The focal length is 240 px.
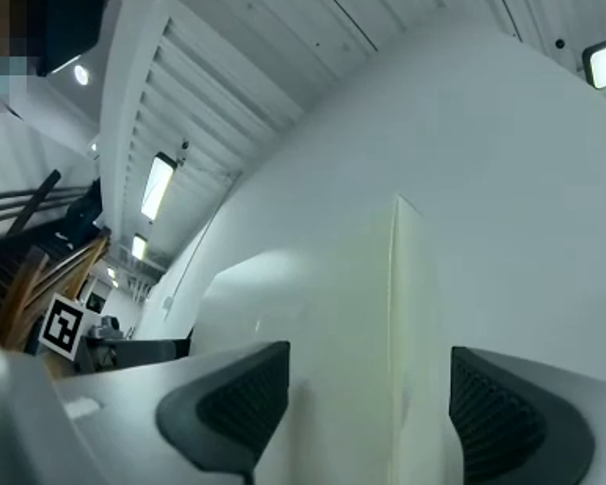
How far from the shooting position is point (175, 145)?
7.014ft

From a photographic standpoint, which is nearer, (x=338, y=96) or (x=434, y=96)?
(x=434, y=96)

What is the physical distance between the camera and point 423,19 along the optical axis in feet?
2.669

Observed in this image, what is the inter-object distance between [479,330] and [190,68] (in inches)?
82.62

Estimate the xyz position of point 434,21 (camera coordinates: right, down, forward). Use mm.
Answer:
(498, -968, 672)

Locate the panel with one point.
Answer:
(346, 429)

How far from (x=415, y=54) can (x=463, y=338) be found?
0.836 meters

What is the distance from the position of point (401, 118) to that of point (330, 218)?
0.251 m

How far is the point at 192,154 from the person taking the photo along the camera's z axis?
2.186 metres

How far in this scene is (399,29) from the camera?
904 mm

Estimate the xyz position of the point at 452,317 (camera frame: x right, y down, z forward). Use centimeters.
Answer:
(11.8, 6.4, 16.2)

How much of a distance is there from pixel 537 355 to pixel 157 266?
5585 millimetres

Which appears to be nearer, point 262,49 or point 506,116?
point 506,116

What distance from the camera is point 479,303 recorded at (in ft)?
0.487

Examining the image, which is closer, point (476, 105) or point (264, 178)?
point (476, 105)

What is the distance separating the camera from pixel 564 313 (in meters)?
0.092

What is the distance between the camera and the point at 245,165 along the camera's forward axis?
83.51 inches

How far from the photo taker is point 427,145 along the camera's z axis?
0.300m
